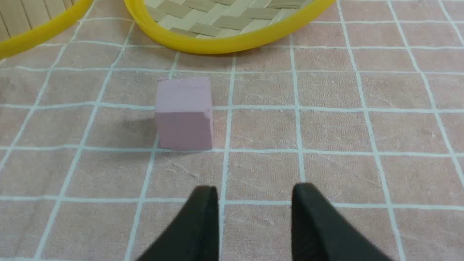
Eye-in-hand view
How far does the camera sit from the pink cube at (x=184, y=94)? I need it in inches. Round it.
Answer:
11 inches
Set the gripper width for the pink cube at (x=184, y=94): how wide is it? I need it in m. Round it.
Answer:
0.03 metres
